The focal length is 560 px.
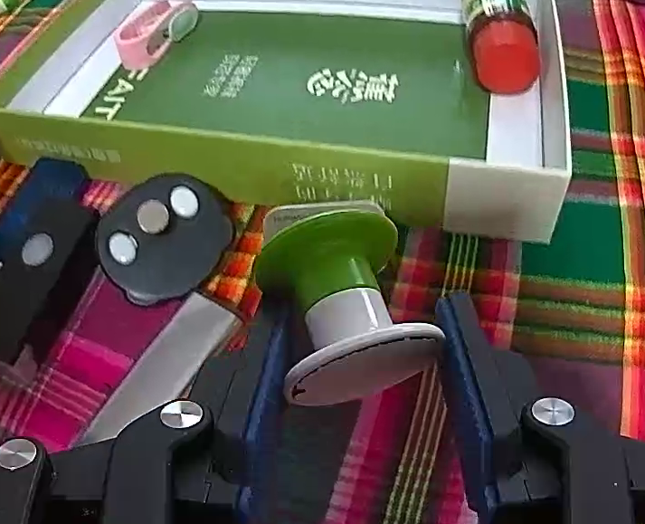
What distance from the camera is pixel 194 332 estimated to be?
16.7cm

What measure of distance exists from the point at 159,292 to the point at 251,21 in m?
0.169

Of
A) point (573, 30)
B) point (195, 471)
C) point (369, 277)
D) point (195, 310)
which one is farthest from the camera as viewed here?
point (573, 30)

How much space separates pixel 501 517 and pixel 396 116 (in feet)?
0.583

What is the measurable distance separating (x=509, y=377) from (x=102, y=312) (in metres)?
0.141

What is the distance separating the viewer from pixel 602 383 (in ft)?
0.487

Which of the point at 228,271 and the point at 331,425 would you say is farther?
the point at 228,271

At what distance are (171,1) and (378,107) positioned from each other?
16.3 cm

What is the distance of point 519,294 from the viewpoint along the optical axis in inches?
6.69

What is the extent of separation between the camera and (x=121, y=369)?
0.170 metres

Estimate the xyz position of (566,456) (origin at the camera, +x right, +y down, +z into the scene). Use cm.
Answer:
(3.4, 2.9, 7.1)

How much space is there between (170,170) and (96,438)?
3.91 inches

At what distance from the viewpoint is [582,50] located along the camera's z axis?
239 millimetres

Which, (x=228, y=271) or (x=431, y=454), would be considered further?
(x=228, y=271)

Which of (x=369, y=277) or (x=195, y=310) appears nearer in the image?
(x=369, y=277)

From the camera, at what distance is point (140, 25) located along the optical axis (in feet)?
0.836

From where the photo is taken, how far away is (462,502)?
0.449ft

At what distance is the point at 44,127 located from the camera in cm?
19.8

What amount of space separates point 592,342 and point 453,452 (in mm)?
55

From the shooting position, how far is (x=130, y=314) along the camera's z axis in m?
0.181

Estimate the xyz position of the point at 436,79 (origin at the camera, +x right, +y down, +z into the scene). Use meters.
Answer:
(0.050, -0.080, 0.232)

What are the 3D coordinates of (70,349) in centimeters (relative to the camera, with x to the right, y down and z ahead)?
(-8.6, 3.2, 17.5)

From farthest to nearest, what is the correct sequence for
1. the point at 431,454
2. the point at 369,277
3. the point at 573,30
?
the point at 573,30
the point at 431,454
the point at 369,277
